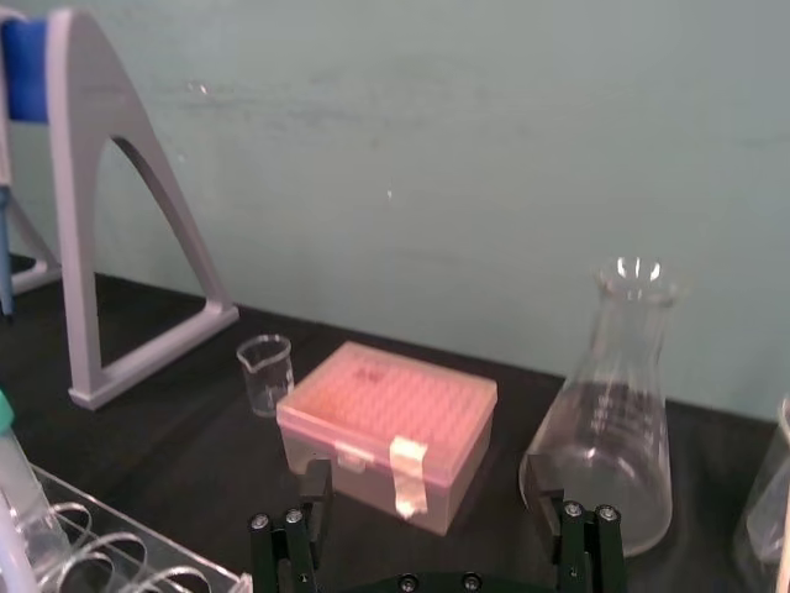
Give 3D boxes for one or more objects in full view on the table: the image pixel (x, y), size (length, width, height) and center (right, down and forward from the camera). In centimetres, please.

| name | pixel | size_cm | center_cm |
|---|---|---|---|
| pink pipette tip box | [405, 437] | [11.6, 8.4, 5.6] | [-0.1, 8.7, 31.1] |

